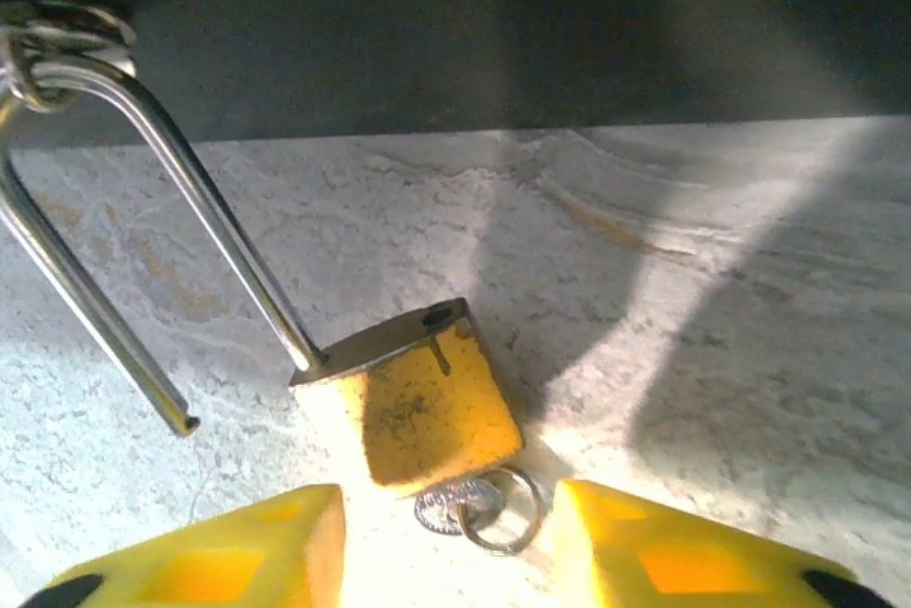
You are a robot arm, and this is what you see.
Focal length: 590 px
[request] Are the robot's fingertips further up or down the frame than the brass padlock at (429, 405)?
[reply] Down.
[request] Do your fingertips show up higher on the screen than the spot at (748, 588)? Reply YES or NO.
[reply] YES.
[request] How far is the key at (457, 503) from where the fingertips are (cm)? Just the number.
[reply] 1.6
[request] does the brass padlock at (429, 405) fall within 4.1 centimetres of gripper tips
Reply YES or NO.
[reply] YES.
